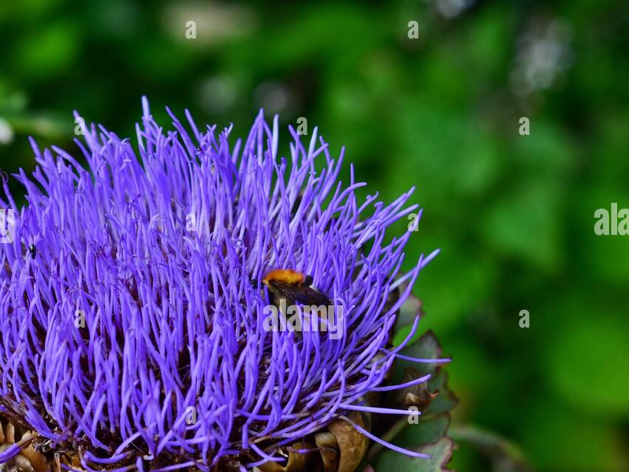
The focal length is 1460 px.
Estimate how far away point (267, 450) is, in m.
0.334
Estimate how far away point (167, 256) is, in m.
0.344
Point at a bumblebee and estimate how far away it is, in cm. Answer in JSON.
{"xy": [293, 287], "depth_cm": 33.4}
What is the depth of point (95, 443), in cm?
32.6
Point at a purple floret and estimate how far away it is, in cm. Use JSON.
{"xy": [167, 297], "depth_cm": 33.9}
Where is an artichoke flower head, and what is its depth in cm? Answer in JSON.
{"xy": [169, 399], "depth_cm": 32.4}
